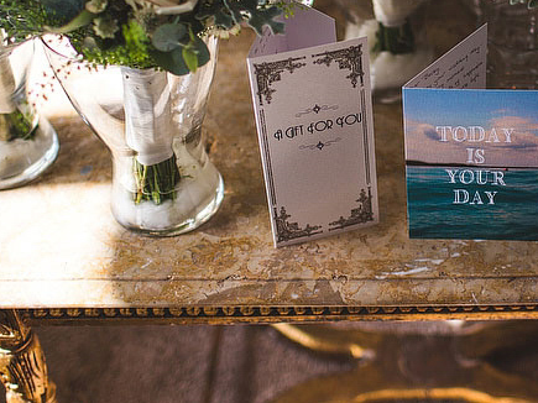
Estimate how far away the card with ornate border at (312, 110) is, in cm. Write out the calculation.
Edge pixels: (296, 3), (329, 235)
Actual size ≈ 29.0 cm
Apparent size = sqrt((329 - 296)^2 + (235 - 3)^2) = 234 px
Focal length ≈ 870 px
Depth = focal length * actual size / apparent size = 870 * 29.0 / 234 = 107.8 cm
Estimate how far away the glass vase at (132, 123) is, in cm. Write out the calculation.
Edge pixels: (46, 36), (205, 222)
Actual size ≈ 31.5 cm
Apparent size = sqrt((205 - 46)^2 + (222 - 36)^2) = 245 px
Depth = focal length * actual size / apparent size = 870 * 31.5 / 245 = 111.9 cm
